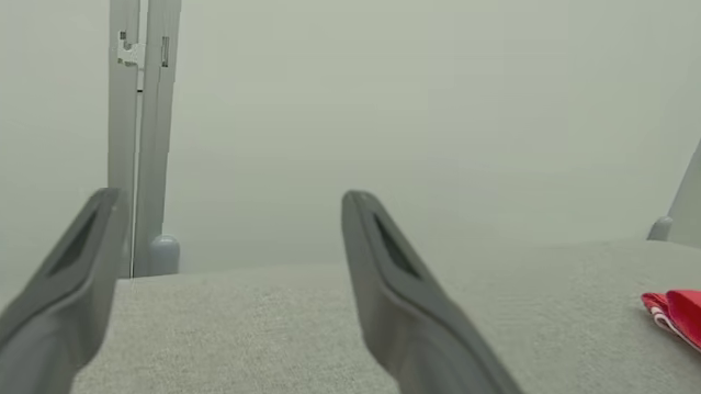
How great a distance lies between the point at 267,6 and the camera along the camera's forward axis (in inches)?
24.72

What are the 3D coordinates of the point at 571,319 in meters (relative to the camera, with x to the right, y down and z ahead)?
(0.163, 0.093, 0.459)

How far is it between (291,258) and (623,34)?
61.2 cm

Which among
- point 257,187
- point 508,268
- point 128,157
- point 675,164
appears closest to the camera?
point 508,268

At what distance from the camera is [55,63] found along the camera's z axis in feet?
1.751

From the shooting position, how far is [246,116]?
2.215 ft

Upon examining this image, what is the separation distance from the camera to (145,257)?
68.6cm

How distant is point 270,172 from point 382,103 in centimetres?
18.1

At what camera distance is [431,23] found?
29.47 inches

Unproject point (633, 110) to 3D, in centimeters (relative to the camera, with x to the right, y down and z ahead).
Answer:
(45.6, -14.5, 100.6)

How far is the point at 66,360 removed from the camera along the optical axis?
0.070 meters

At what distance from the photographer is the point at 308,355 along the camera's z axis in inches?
13.46

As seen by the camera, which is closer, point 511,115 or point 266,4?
point 266,4

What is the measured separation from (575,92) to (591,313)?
53.6cm

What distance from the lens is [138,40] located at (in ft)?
1.875

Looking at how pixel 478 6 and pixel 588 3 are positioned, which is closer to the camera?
pixel 478 6

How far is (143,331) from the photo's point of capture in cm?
32.5

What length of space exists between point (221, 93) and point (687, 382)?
1.668 ft

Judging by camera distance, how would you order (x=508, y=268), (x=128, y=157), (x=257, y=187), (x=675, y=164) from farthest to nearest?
(x=675, y=164), (x=257, y=187), (x=128, y=157), (x=508, y=268)

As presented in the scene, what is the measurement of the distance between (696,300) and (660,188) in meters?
0.757

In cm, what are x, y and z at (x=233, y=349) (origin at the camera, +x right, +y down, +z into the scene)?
(-7.2, 9.6, 33.1)

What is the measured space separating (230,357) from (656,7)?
35.26 inches

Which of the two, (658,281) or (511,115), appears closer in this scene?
(658,281)
